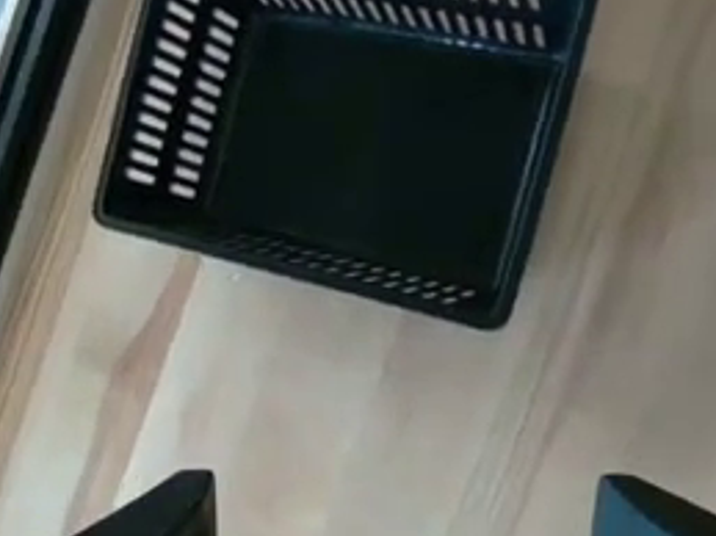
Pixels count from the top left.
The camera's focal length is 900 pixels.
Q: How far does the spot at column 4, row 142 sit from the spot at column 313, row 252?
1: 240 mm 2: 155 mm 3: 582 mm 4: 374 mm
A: 2
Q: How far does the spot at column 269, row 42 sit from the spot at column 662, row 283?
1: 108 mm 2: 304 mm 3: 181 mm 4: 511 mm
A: 3
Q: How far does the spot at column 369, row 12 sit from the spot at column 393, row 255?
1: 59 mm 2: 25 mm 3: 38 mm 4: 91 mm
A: 4
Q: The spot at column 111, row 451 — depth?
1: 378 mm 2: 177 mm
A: 1
